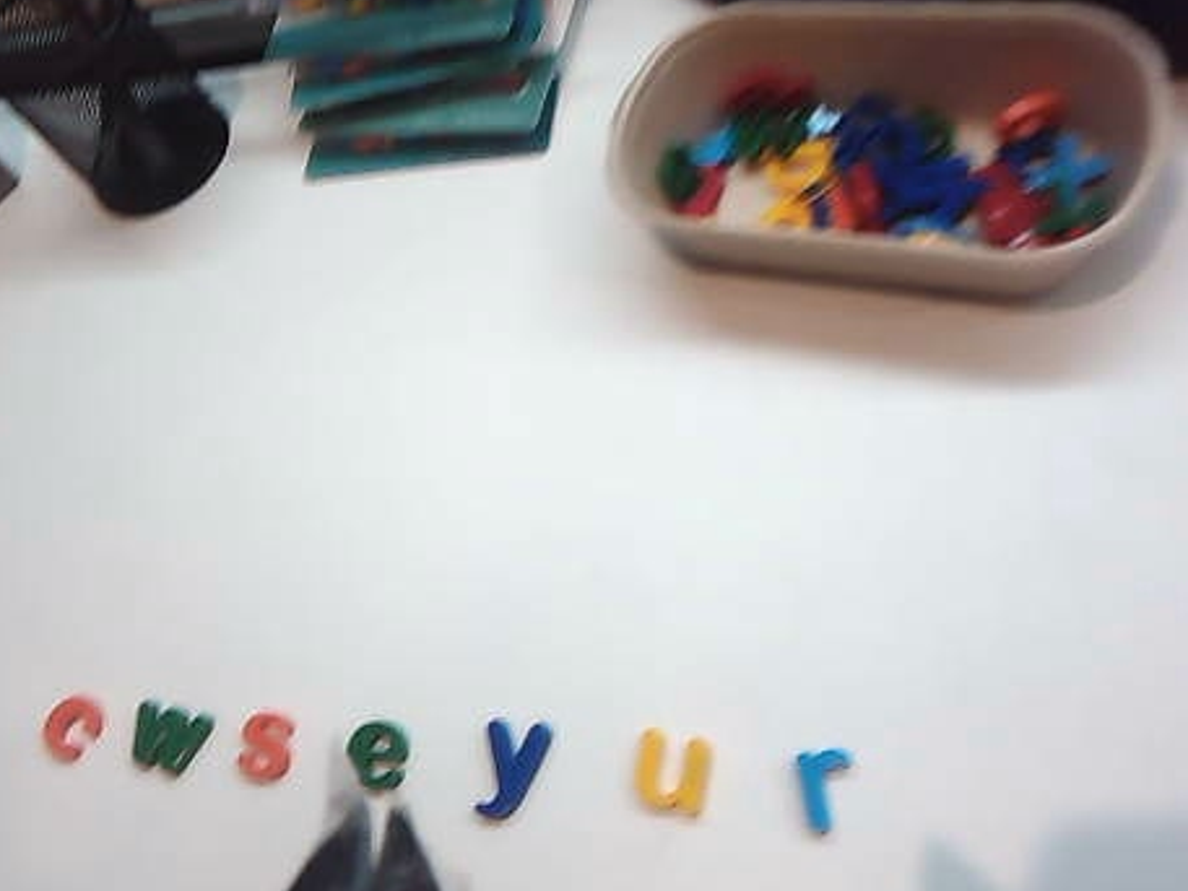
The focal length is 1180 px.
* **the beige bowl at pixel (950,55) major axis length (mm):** 188
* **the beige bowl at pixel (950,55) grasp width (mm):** 111
